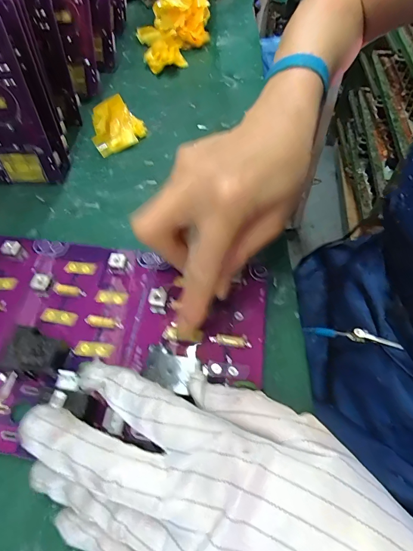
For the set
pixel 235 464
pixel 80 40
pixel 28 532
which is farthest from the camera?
pixel 80 40

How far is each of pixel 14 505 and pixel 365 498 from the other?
0.538ft

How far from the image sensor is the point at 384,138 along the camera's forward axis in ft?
3.235

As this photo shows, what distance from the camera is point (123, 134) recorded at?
323 mm

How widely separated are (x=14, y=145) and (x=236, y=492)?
287 millimetres

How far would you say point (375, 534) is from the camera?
130 millimetres

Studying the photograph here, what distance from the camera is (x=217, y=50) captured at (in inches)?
17.36

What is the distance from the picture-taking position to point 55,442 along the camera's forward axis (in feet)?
0.511

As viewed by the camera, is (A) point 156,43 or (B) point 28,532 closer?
(B) point 28,532

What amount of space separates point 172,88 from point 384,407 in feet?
1.291

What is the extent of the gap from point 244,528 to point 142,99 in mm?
402

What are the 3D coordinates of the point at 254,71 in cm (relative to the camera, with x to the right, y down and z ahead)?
(6.1, -25.9, 40.3)

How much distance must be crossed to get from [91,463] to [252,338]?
0.111 m

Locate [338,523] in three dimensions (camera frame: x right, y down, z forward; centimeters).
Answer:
(4.7, 8.8, 13.1)

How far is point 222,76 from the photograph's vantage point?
396mm

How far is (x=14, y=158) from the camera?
10.85 inches

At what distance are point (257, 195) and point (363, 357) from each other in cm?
18.6

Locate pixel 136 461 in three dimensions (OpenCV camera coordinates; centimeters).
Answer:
(-3.0, 7.8, 14.9)

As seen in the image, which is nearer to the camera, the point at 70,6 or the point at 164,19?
the point at 70,6

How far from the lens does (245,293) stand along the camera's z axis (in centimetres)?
23.4

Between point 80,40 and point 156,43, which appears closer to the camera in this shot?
point 80,40

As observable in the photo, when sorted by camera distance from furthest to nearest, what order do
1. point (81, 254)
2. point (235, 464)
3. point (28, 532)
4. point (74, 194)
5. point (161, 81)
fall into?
point (161, 81) → point (74, 194) → point (81, 254) → point (28, 532) → point (235, 464)

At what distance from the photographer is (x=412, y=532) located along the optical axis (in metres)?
0.139
